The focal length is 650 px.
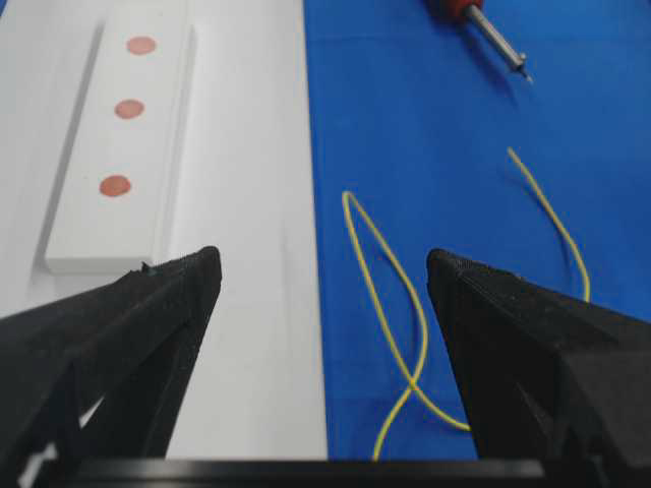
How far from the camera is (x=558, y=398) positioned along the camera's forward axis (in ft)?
0.27

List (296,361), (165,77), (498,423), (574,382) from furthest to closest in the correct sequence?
(165,77) → (296,361) → (498,423) → (574,382)

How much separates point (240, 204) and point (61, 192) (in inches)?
4.06

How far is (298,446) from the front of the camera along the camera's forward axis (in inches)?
11.31

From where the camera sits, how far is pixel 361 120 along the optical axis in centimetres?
43.7

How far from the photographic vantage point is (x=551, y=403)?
0.09m

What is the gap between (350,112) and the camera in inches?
17.38

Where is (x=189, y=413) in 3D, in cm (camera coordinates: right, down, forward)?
(-5.6, 7.8, 29.2)

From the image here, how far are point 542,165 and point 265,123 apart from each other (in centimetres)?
17.7

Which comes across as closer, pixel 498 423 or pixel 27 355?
pixel 27 355

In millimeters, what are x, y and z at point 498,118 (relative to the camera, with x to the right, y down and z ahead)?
(124, -81, 433)

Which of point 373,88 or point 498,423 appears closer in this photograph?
point 498,423

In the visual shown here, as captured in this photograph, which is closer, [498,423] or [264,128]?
[498,423]

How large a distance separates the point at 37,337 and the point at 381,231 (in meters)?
0.29

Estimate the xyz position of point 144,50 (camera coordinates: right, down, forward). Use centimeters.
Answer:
(-11.2, -12.6, 42.9)

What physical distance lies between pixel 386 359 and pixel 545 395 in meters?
0.23

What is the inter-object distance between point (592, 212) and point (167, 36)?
29.8cm

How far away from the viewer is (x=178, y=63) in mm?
425

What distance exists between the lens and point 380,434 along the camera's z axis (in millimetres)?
292

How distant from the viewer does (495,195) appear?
394 mm

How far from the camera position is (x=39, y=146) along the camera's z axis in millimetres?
394

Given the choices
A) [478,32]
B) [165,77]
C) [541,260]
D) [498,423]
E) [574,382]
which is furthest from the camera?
[478,32]

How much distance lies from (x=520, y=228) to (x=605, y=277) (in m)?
0.05
